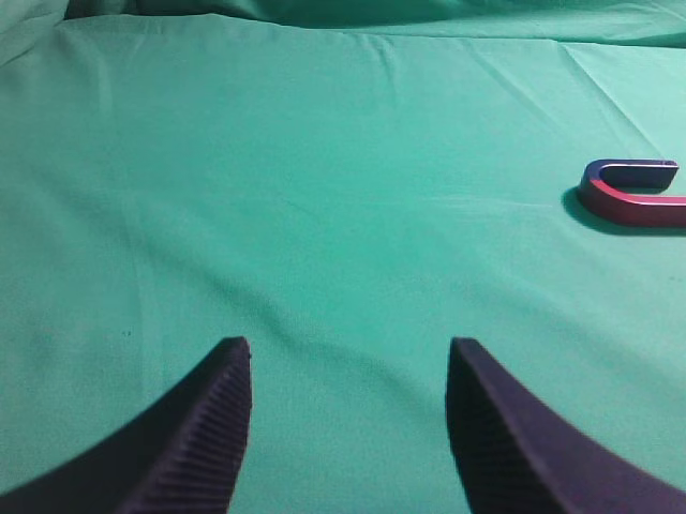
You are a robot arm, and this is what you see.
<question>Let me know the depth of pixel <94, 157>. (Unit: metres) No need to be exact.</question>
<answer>0.36 meters</answer>
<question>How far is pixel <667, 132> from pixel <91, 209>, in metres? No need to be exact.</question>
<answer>0.44 meters</answer>
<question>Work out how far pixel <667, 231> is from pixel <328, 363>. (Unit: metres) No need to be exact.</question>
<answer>0.24 meters</answer>
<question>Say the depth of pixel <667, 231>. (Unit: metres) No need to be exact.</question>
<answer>0.33 meters</answer>
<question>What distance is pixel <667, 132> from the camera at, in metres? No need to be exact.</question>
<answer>0.44 meters</answer>
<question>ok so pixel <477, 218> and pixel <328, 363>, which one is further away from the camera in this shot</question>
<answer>pixel <477, 218></answer>
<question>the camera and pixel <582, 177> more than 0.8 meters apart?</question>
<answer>no</answer>
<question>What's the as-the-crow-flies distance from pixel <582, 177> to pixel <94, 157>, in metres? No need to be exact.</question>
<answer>0.33 meters</answer>
